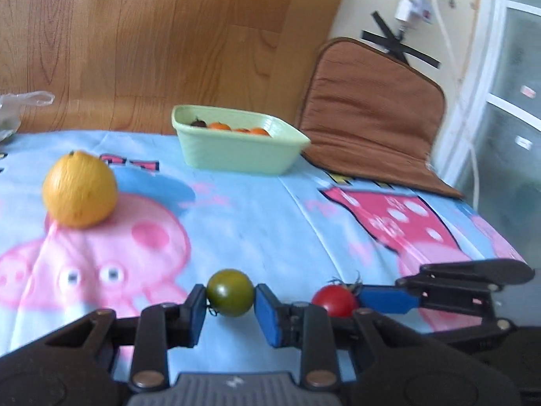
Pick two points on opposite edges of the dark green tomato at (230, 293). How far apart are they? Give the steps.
True size ≈ 2.6 cm
Endpoints: (230, 269), (230, 316)
Apparent size = 316 − 269 = 47 px
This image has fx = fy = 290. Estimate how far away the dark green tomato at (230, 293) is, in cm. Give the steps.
Depth = focal length × true size ÷ apparent size = 290 × 2.6 ÷ 47 = 16.0 cm
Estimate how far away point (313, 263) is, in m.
0.231
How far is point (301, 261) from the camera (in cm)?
23.0
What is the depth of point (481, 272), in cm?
12.9
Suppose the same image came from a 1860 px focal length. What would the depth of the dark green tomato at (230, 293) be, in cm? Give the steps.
Depth = focal length × true size ÷ apparent size = 1860 × 2.6 ÷ 47 = 102.9 cm
